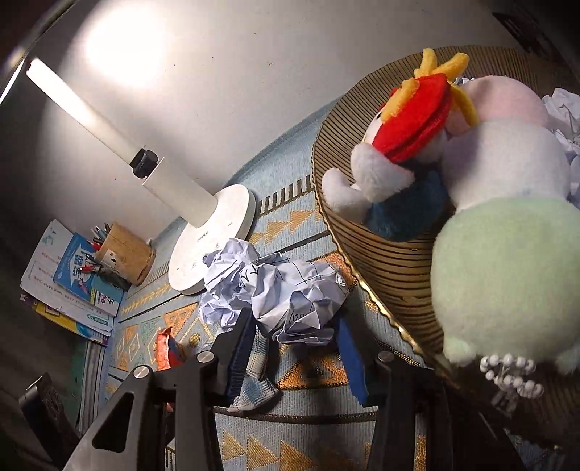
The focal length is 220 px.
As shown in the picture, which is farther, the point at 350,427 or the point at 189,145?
the point at 189,145

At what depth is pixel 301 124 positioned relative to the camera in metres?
0.24

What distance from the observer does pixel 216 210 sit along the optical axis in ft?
0.90

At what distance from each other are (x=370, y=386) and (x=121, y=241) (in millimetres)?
460

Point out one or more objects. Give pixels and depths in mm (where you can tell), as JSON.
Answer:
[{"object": "crumpled paper", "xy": [290, 290], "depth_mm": 112}, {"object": "checked cloth", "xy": [253, 384], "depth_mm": 121}, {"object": "red cap", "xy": [398, 144], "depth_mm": 47}, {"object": "pastel plush toy", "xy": [508, 225]}, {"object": "ribbed gold bowl", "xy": [381, 261], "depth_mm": 74}]

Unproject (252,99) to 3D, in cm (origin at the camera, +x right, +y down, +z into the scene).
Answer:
(-4.8, -19.0, 21.8)

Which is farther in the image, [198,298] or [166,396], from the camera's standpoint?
[198,298]

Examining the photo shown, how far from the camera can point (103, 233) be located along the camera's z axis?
31.5 cm

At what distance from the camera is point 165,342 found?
16.2cm

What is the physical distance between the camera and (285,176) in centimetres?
25.0

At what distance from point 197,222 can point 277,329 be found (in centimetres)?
22.2

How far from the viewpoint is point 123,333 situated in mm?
345

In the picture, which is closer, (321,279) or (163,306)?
(321,279)

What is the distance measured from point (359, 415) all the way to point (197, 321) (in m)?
0.18

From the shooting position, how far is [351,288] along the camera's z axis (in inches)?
5.26

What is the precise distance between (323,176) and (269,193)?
180mm

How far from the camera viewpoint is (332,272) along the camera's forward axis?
117mm

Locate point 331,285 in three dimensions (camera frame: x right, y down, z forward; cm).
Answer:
(1.9, 1.4, 10.9)
